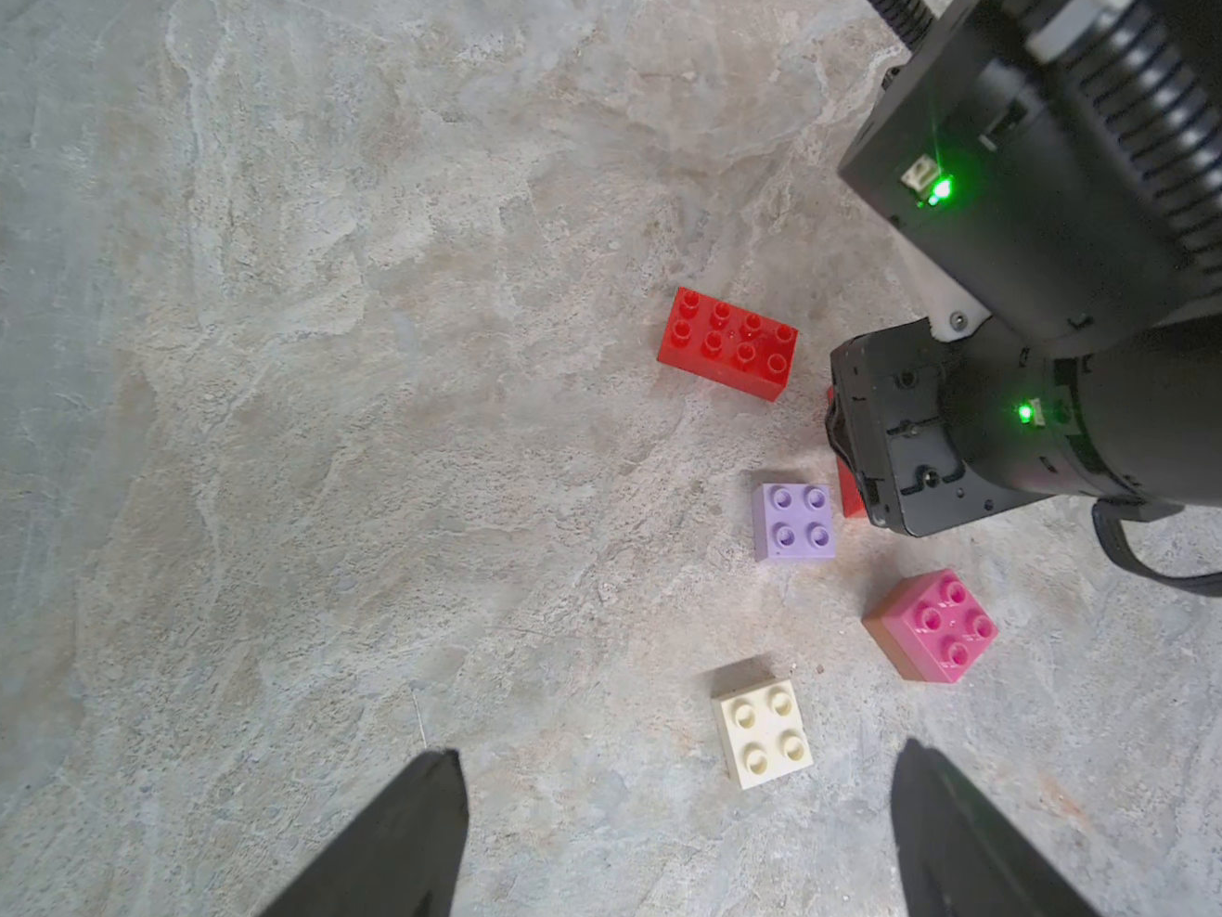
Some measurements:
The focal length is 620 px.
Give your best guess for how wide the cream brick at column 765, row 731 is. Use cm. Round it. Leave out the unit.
3
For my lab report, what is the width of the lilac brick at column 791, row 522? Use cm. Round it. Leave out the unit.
4
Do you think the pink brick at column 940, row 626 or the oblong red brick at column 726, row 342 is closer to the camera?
pink brick
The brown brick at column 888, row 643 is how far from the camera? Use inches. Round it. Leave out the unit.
11
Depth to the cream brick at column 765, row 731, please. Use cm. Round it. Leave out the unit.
25
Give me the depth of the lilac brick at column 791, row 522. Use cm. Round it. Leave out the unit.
27
